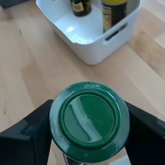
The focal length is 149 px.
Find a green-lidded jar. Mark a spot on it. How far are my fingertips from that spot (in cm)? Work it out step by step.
Where the fingertips would meet: pixel (85, 106), depth ~ 10.9 cm
Green-lidded jar: pixel (89, 117), depth ~ 7.8 cm
Forward = object depth - fingertip depth = 7.8 - 10.9 = -3.1 cm
Right of the fingertips ~ -0.1 cm
Down from the fingertips ~ 0.0 cm
Distance = sqrt(forward**2 + right**2 + down**2) = sqrt((-3.1)**2 + (-0.1)**2 + 0.0**2) = 3.1 cm
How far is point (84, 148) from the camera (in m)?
0.072
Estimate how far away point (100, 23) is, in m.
0.356
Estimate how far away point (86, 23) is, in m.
0.369
